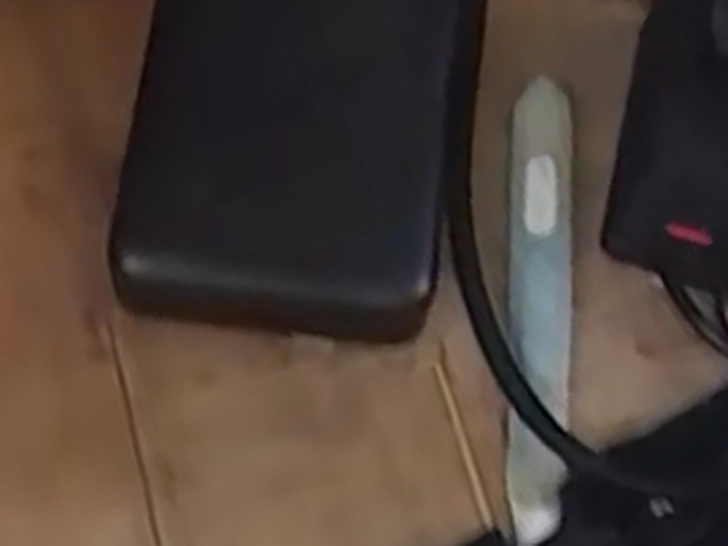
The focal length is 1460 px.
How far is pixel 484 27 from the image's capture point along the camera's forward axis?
0.380 metres

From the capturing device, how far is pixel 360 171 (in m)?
0.335

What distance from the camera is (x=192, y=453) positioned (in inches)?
12.75

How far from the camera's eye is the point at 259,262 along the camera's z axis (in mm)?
323

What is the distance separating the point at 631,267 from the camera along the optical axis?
354mm

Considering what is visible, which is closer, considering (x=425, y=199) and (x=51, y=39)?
(x=425, y=199)

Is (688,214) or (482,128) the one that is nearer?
(688,214)

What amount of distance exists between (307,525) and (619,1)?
0.166 metres

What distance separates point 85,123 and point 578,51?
0.129 m

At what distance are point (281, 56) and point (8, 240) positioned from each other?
7.9 cm

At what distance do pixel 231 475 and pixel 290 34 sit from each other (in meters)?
0.107

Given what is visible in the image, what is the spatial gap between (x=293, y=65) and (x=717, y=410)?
0.409 ft

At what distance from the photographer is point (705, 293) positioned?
1.152ft

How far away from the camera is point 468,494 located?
1.070ft

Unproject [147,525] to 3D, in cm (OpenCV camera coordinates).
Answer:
(-4.7, 5.4, 31.4)

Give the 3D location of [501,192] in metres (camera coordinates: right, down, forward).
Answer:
(0.033, -0.019, 0.354)

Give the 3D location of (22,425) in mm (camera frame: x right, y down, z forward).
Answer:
(-76, 34, 322)

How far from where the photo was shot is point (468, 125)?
0.362 m

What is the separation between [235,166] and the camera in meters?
0.335

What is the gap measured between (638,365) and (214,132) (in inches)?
4.40
